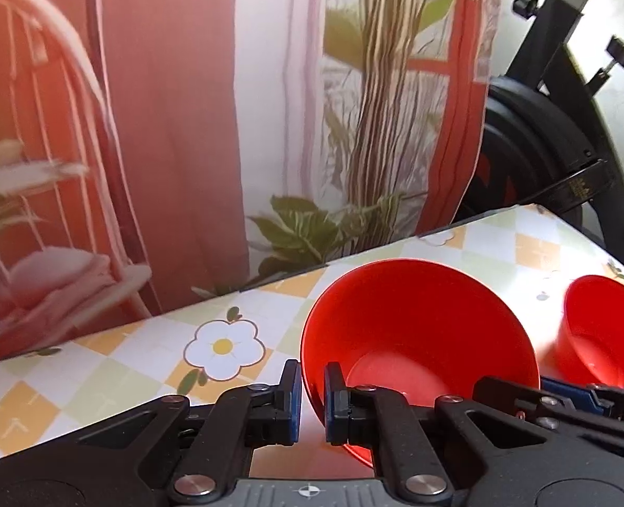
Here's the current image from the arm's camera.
The spot at pixel column 496, row 464 is at a depth of 2.3 inches.
Measured from the camera, the spot at pixel column 507, row 286 is 13.0 inches away.
Going straight from the spot at pixel column 25, row 374 to the spot at pixel column 507, row 286 covers 16.8 inches.
Going straight from the spot at pixel column 357, row 234 to the spot at pixel column 53, row 33 covers 17.4 inches.
The photo places the spot at pixel column 53, row 33 at a depth of 7.7 inches.
